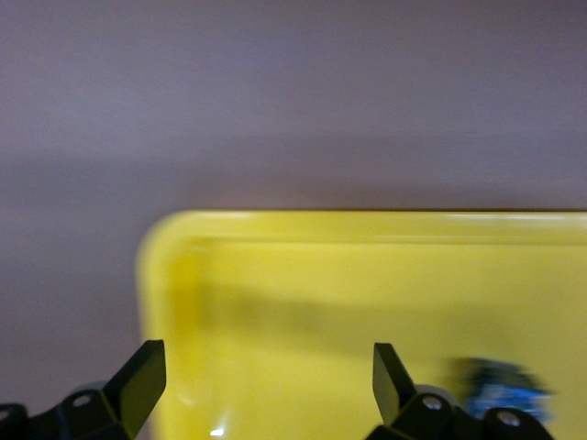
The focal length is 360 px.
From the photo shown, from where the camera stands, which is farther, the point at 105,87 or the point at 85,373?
the point at 85,373

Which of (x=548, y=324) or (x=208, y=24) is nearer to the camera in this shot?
(x=208, y=24)

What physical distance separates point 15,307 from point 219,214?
0.543ft

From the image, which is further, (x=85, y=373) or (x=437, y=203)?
(x=85, y=373)

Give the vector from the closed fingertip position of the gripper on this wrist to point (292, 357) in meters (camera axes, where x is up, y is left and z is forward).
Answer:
(-0.029, -0.008, 0.067)

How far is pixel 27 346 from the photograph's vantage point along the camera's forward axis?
0.785 ft

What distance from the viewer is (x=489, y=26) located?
189mm

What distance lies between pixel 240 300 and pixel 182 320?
37mm

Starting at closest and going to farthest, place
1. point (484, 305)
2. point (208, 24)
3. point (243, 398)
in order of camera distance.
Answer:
point (208, 24) < point (484, 305) < point (243, 398)

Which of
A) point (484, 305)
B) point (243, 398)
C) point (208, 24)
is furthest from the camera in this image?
point (243, 398)

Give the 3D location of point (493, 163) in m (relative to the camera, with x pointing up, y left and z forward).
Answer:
(0.033, -0.113, 0.201)

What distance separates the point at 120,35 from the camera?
0.200 meters

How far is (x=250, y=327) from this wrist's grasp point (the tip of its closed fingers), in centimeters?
6.8

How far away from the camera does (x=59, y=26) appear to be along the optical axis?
0.201 meters

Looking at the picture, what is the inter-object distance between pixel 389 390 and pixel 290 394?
133mm

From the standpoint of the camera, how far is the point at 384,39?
19.3 centimetres

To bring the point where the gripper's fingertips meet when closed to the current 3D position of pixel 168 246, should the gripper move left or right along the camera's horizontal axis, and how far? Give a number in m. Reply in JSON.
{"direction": "left", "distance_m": 0.059}

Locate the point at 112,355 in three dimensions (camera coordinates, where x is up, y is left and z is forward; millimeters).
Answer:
(-90, 123, 236)

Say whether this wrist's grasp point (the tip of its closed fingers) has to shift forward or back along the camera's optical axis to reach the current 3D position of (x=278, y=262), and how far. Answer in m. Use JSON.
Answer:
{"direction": "forward", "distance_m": 0.055}

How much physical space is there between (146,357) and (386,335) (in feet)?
0.485

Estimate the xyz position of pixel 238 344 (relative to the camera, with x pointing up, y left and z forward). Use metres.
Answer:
(-0.080, 0.038, 0.231)

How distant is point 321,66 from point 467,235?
121 millimetres

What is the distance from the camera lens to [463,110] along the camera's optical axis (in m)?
0.197

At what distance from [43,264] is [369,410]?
233mm

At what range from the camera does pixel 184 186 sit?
0.699ft

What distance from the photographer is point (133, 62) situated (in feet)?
0.665

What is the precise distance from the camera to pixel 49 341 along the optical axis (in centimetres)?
23.7
